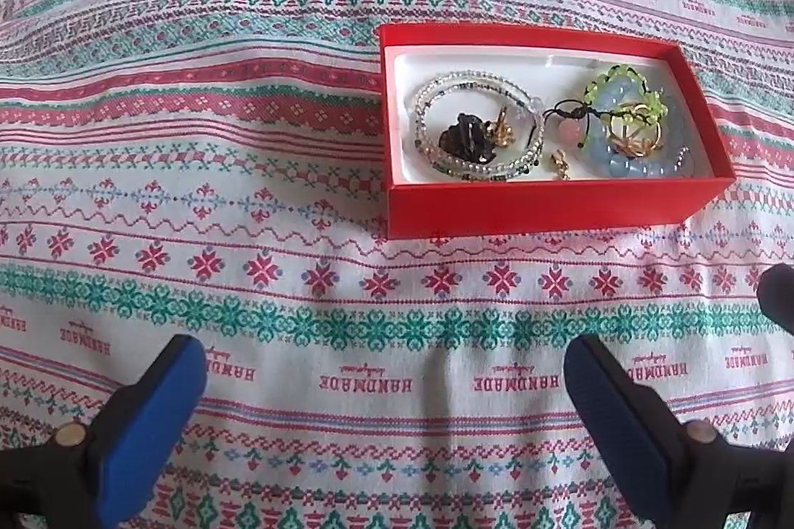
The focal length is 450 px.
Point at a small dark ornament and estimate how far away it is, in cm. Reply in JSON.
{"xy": [467, 141], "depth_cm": 19.0}
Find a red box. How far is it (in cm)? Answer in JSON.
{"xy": [419, 207], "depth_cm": 19.0}
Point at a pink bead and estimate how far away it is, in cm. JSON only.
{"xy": [572, 128], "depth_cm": 20.4}
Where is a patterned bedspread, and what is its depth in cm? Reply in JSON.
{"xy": [146, 151], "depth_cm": 22.7}
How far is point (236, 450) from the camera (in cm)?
16.7
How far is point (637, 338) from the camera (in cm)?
19.1
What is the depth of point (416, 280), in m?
0.209
